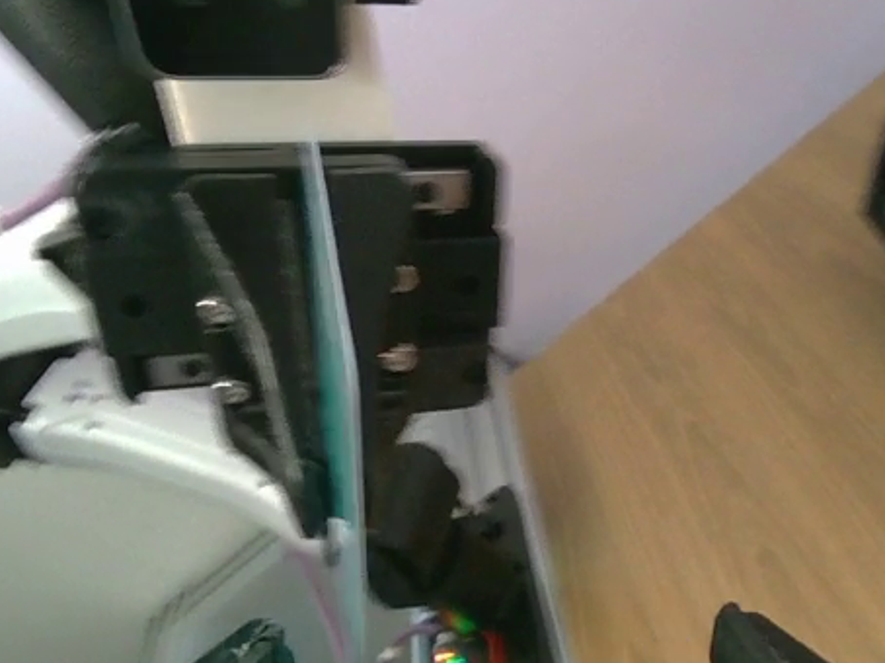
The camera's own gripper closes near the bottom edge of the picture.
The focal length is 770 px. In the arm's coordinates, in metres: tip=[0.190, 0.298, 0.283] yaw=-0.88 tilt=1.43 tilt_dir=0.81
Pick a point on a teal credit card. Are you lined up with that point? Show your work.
Teal credit card: at (332, 322)
Where the gripper would land if lowered straight down: below the picture
Offset right in the picture ≈ -0.016 m
Offset up in the picture ≈ 0.060 m
Picture right, in the arm's axes = (cos(yaw), sin(yaw)) = (cos(-0.88), sin(-0.88)) = (0.637, -0.771)
Picture up, in the arm's axes = (-sin(yaw), cos(yaw)) = (0.771, 0.637)
Move = offset right · picture right + offset up · picture up = -0.016 · (0.637, -0.771) + 0.060 · (0.771, 0.637) = (0.036, 0.051) m
New position = tip + move = (0.190, 0.298) + (0.036, 0.051) = (0.226, 0.349) m
Length of the move = √(0.036² + 0.051²) = 0.062 m
Lined up (within 0.02 m)? 0.062 ≥ 0.02, so no
